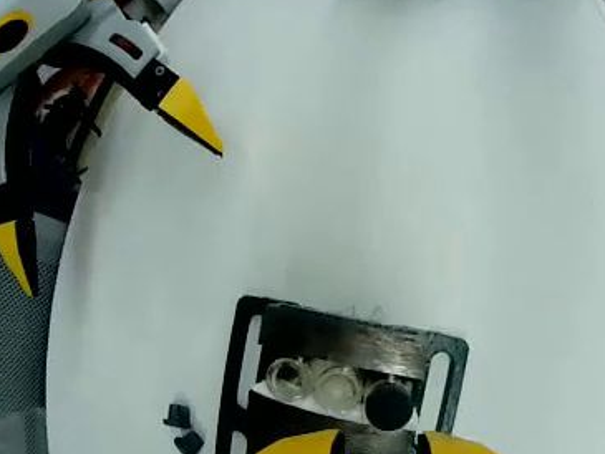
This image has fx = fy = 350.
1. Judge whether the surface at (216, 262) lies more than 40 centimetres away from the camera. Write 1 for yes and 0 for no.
0
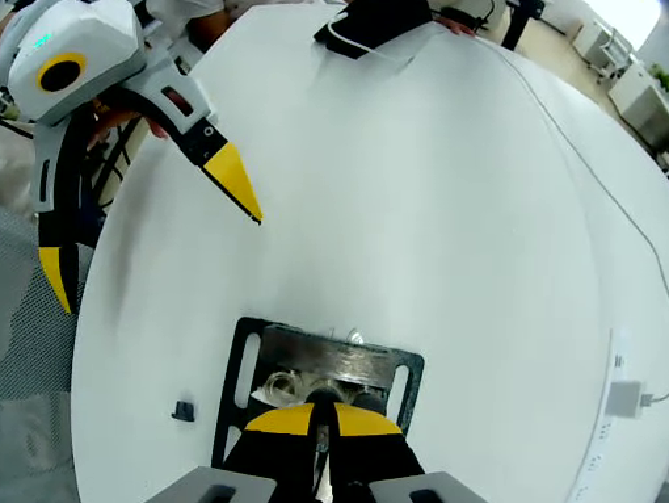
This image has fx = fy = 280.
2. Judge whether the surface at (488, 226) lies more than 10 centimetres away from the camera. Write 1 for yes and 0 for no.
1
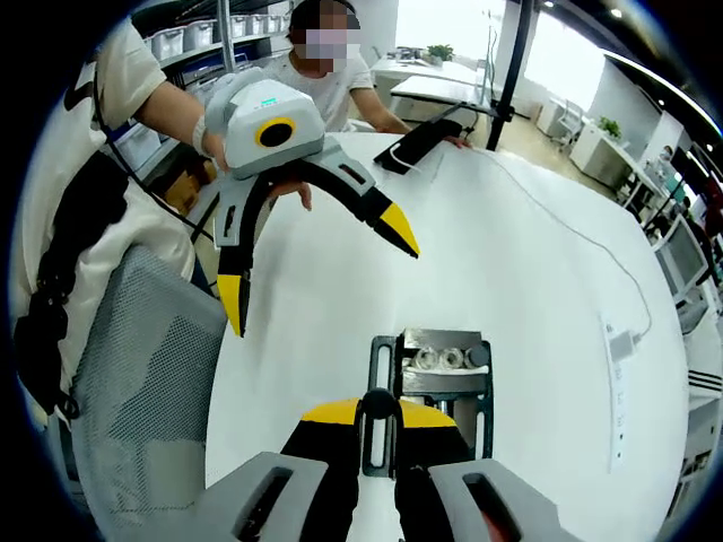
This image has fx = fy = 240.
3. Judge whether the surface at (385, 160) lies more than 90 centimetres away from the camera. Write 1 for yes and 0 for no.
0
